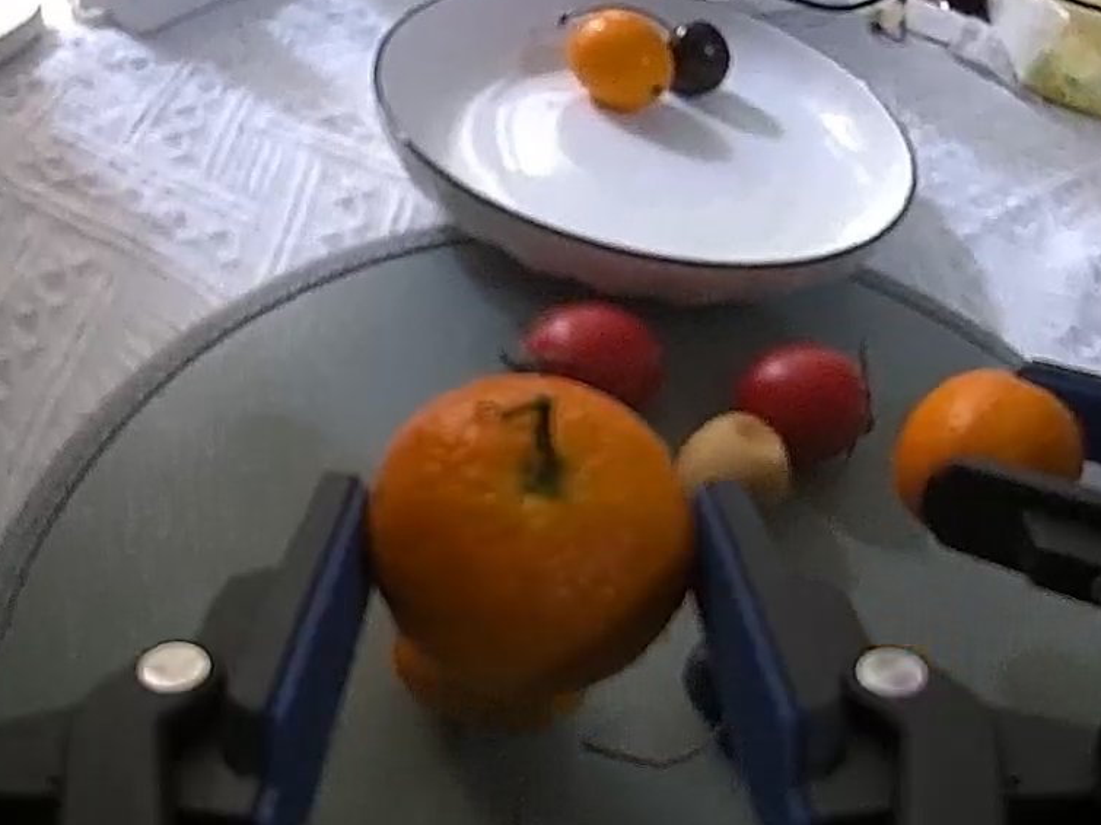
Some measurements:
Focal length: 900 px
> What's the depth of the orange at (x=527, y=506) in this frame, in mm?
Estimated at 103 mm.
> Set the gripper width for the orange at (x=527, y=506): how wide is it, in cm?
Probably around 4.1 cm.
